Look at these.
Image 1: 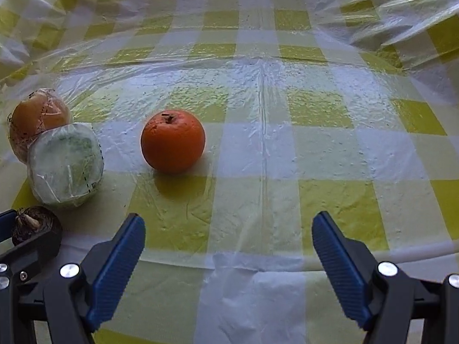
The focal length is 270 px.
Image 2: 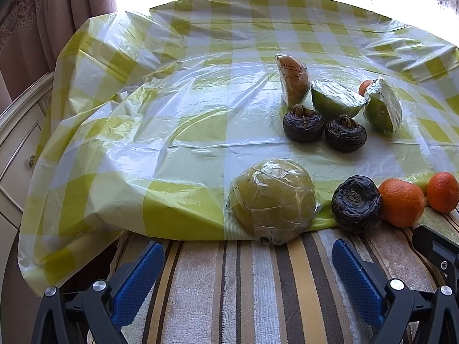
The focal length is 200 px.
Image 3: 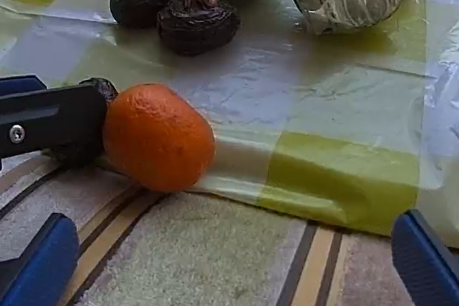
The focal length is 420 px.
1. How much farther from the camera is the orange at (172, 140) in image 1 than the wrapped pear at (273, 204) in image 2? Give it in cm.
5.0 cm
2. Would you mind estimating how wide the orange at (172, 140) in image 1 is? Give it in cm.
4.5 cm
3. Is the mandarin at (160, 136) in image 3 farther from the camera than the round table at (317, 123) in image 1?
No
